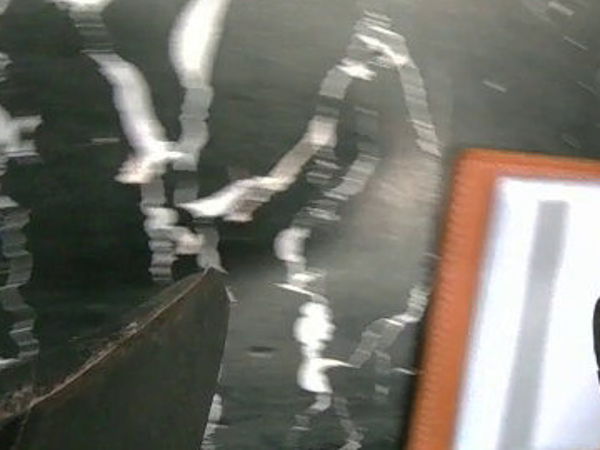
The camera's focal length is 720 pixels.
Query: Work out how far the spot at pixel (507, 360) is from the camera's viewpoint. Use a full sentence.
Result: The spot at pixel (507, 360) has a depth from the camera of 8.6 inches.
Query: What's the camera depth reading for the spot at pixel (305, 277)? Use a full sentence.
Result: Measured from the camera, the spot at pixel (305, 277) is 8.2 inches away.
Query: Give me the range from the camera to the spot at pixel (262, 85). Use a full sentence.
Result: The estimated depth of the spot at pixel (262, 85) from the camera is 7.5 inches.
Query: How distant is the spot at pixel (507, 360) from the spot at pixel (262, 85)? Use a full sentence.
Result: The segment joining the spot at pixel (262, 85) and the spot at pixel (507, 360) has a length of 4.4 inches.
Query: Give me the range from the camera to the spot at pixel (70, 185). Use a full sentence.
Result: The spot at pixel (70, 185) lies at roughly 7.4 inches from the camera.
